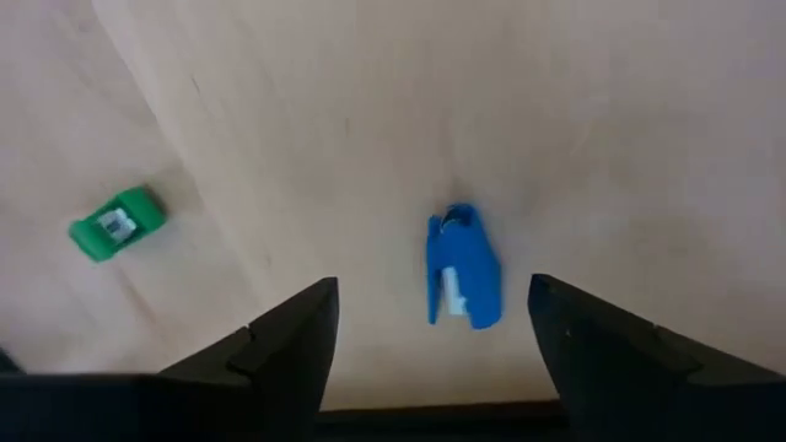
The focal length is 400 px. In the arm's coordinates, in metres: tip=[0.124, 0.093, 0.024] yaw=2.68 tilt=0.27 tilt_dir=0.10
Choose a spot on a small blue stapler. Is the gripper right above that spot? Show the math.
Small blue stapler: pixel (462, 263)
Going straight down, the gripper lands at: (441, 257)
Error right in the image ~ 0.006 m
Error up in the image ~ -0.001 m
Image right, in the arm's axes = (cos(yaw), sin(yaw)) = (cos(2.68), sin(2.68)) = (-0.895, 0.445)
Image up, in the arm's axes = (-sin(yaw), cos(yaw)) = (-0.445, -0.895)
Move = error right * image right + error up * image up = 0.006 * (-0.895, 0.445) + (-0.001) * (-0.445, -0.895) = (-0.005, 0.004) m
Goal = tip + move = (0.124, 0.093) + (-0.005, 0.004) = (0.119, 0.097) m
Length of the move = sqrt((-0.005)**2 + 0.004**2) = 0.006 m
Lined up (within 0.02 m)? 0.006 < 0.02, so yes
